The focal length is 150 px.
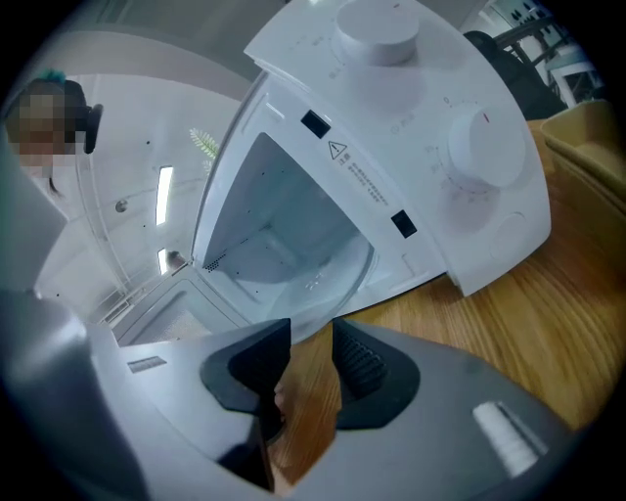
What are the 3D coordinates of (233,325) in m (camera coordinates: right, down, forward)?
(-0.157, 0.156, 0.251)

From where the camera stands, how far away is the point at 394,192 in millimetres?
96

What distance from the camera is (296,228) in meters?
0.441

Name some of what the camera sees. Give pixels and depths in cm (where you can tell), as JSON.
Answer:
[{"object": "control knobs", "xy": [486, 152]}, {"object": "plate", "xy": [328, 285], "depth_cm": 23.4}]

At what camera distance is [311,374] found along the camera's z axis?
155mm

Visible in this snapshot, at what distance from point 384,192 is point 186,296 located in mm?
341

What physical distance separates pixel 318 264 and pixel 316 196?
0.176 metres

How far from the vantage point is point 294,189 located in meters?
0.369

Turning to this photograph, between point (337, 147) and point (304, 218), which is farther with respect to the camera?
point (304, 218)

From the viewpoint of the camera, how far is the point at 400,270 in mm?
126

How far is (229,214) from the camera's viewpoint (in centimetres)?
19.9

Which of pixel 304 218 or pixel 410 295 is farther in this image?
pixel 304 218

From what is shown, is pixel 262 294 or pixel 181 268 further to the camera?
pixel 262 294

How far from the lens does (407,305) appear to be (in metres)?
0.138

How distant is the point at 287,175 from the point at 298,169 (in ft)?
0.103

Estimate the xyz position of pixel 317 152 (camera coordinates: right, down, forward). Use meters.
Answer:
(0.003, -0.072, 0.101)

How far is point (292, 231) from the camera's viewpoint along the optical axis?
1.477 feet

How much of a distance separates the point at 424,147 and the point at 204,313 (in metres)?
0.363
